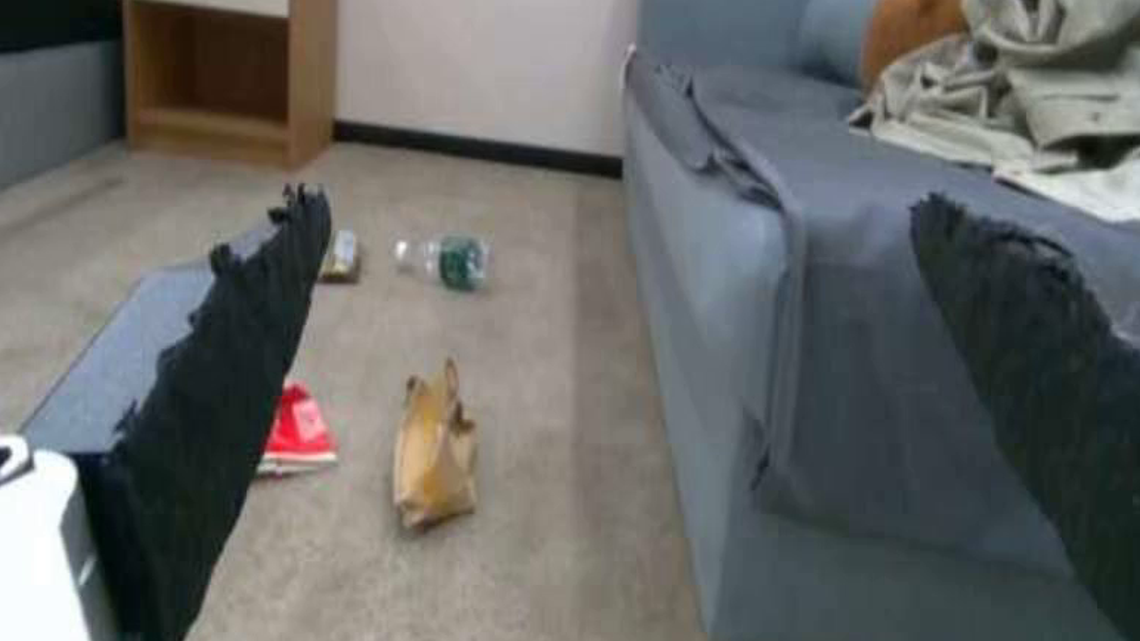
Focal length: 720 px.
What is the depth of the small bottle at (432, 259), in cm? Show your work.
True span ≈ 16.9 cm
Edges: (395, 255), (486, 266)
Span in pixels = √((486 - 395)² + (266 - 255)²) = 92 px
Depth = focal length · true span / span in pixels = 720 · 16.9 / 92 = 132.3 cm
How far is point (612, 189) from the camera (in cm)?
197.3
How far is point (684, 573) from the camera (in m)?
0.723
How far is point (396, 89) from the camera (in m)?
2.036
